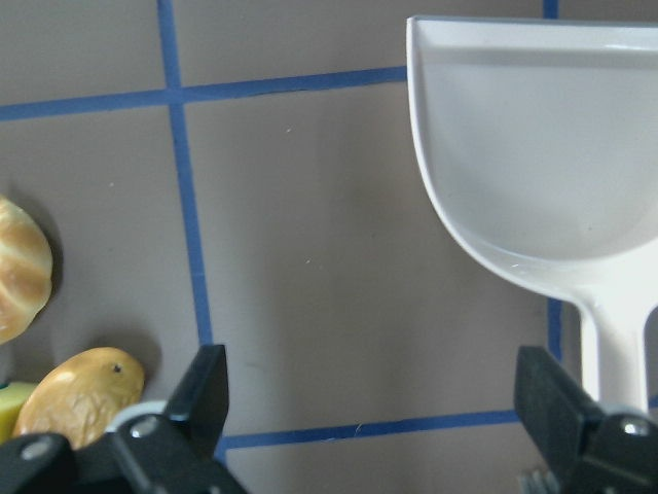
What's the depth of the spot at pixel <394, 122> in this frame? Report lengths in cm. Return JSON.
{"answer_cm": 30.7}
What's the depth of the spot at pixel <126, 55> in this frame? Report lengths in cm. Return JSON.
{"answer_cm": 30.2}
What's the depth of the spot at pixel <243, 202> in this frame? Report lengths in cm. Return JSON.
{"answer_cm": 31.1}
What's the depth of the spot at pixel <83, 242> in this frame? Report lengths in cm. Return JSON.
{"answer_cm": 31.0}
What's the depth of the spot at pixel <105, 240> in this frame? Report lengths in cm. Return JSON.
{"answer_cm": 31.1}
